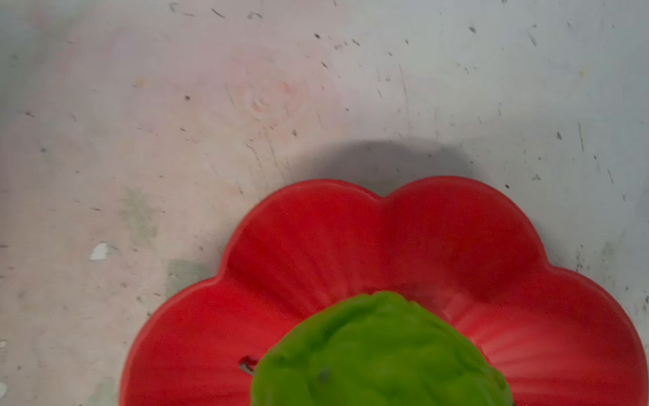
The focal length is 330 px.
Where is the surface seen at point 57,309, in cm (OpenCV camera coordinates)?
(-16.1, 6.2, 23.3)

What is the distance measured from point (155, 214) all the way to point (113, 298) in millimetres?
54

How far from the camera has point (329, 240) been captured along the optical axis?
191 mm

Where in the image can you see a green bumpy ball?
(381, 400)

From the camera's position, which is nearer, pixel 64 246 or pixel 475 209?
pixel 475 209

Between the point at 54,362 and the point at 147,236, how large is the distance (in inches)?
3.43

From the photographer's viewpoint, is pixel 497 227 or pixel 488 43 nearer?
pixel 497 227

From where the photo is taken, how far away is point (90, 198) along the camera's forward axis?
0.799ft

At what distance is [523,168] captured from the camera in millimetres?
207

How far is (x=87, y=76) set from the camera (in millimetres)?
260

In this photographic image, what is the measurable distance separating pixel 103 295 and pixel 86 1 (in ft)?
0.617

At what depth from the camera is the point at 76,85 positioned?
260 mm

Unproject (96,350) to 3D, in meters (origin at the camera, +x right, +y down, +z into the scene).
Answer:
(-0.136, 0.085, 0.225)

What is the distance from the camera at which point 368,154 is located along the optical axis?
0.223m

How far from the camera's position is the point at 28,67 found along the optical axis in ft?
0.875

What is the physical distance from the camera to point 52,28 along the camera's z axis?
0.270 metres

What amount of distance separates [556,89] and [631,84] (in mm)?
54
